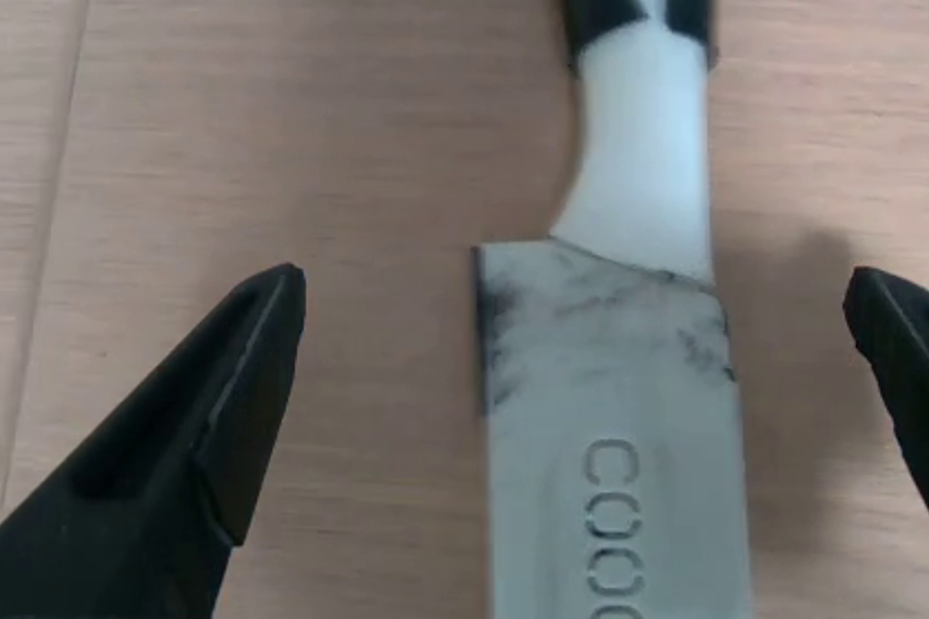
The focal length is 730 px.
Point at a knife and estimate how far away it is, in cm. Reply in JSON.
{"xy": [621, 569], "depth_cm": 12.3}
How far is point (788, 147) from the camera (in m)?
0.155
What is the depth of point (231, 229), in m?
0.149
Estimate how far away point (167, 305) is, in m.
0.145
